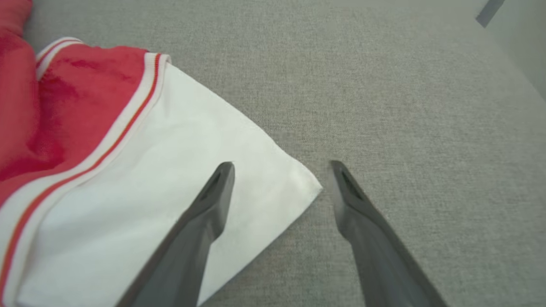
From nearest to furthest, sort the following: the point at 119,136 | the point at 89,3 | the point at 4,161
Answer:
the point at 4,161
the point at 119,136
the point at 89,3

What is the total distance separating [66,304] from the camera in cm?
9.2

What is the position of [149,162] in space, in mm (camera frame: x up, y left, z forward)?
(-5, 62, 119)

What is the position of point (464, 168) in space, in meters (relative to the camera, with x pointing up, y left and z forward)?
(-0.009, -0.121, 0.148)

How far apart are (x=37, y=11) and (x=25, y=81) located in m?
0.143

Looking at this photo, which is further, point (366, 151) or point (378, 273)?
point (366, 151)

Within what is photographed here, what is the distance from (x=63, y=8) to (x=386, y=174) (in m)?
0.302

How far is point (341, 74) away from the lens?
0.179 metres

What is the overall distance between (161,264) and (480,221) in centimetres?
16.2

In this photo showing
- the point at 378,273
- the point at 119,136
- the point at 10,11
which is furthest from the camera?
the point at 10,11

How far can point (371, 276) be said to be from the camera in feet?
0.216

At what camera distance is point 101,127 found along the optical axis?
13.4 cm

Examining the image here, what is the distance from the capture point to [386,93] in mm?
174

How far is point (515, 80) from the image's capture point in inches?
7.97

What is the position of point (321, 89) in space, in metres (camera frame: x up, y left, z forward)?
(0.045, -0.035, 0.169)

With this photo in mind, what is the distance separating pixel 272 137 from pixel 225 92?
47mm

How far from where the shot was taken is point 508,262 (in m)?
0.123

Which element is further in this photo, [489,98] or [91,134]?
[489,98]

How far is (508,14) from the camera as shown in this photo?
688 millimetres

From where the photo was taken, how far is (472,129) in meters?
0.165

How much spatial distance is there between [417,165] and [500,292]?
2.91 inches

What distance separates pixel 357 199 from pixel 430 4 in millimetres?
291

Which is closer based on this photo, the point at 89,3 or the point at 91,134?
the point at 91,134
